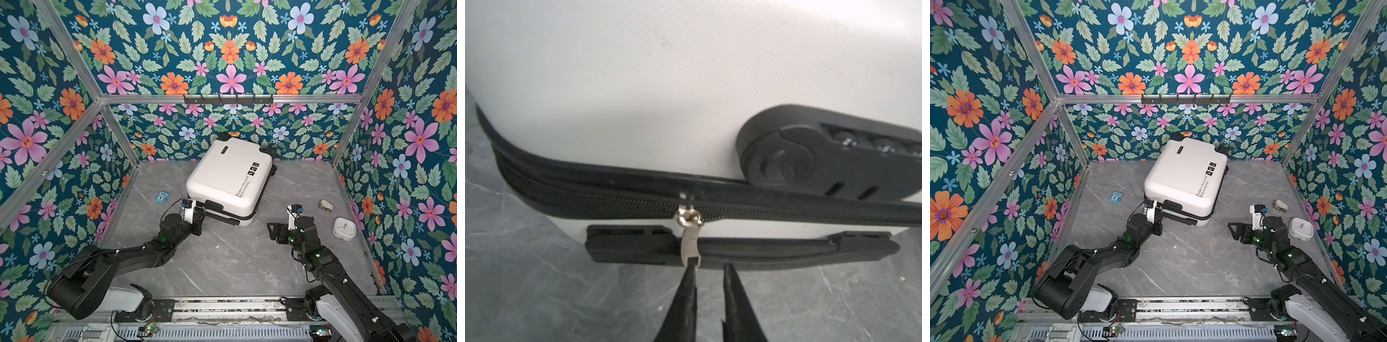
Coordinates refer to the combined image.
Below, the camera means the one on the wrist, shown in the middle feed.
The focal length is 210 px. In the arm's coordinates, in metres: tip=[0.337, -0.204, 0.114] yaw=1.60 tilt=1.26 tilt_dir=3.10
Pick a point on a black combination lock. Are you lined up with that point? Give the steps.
Black combination lock: pixel (840, 157)
Going straight down, the gripper lands at: (685, 322)
Error right in the image ≈ 0.035 m
Error up in the image ≈ 0.022 m
Image right, in the arm's axes = (cos(yaw), sin(yaw)) = (cos(1.60), sin(1.60)) = (-0.029, 1.000)
Image up, in the arm's axes = (-sin(yaw), cos(yaw)) = (-1.000, -0.029)
Move = error right * image right + error up * image up = 0.035 * (-0.029, 1.000) + 0.022 * (-1.000, -0.029) = (-0.023, 0.034) m
New position = tip + move = (0.337, -0.204) + (-0.023, 0.034) = (0.314, -0.170) m
Distance to move = sqrt((-0.023)^2 + 0.034^2) = 0.041 m
Lined up (within 0.02 m)? 0.041 >= 0.02, so no
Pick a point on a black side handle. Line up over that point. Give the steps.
Black side handle: pixel (748, 248)
Going straight down, the gripper lands at: (685, 322)
Error right in the image ≈ 0.031 m
Error up in the image ≈ 0.027 m
Image right, in the arm's axes = (cos(yaw), sin(yaw)) = (cos(1.60), sin(1.60)) = (-0.029, 1.000)
Image up, in the arm's axes = (-sin(yaw), cos(yaw)) = (-1.000, -0.029)
Move = error right * image right + error up * image up = 0.031 * (-0.029, 1.000) + 0.027 * (-1.000, -0.029) = (-0.028, 0.030) m
New position = tip + move = (0.337, -0.204) + (-0.028, 0.030) = (0.309, -0.174) m
Distance to move = sqrt((-0.028)^2 + 0.030^2) = 0.041 m
Lined up already (within 0.02 m)? 0.041 >= 0.02, so no
